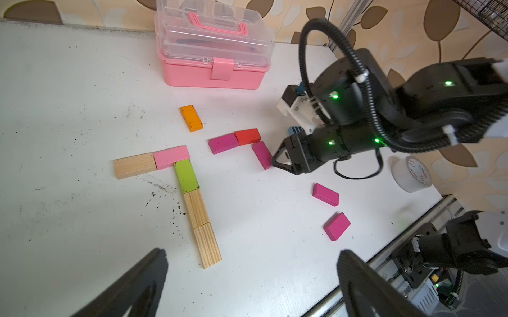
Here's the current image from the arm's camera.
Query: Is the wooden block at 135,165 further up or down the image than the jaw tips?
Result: In the image, the wooden block at 135,165 appears further up.
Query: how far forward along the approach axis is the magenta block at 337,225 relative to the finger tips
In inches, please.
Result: Roughly 8.4 inches.
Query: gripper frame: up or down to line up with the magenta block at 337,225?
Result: Move the gripper down.
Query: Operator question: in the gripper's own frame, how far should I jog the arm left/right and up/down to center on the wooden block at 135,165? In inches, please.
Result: Shift 8.0 inches left and 2.4 inches down.
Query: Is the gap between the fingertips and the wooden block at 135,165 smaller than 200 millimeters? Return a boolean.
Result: False
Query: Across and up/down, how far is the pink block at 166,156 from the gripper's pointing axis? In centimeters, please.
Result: Move the gripper 16.0 centimeters left and 5.9 centimeters down.
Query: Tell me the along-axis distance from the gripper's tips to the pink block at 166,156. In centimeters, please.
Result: Estimated 23.2 centimeters.
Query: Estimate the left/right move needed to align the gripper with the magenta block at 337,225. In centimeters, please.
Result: Looks like 18.0 centimeters right.
